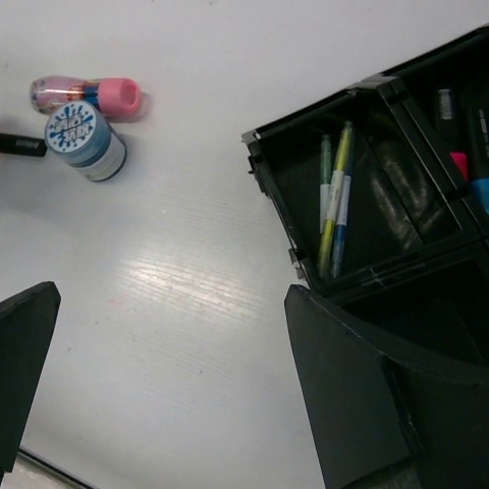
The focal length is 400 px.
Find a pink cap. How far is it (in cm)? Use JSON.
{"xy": [118, 94], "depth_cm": 44.2}
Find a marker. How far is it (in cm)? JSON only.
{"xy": [346, 134], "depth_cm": 38.0}
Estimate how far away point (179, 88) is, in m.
0.467
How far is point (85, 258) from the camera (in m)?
0.447
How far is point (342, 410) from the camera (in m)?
0.095
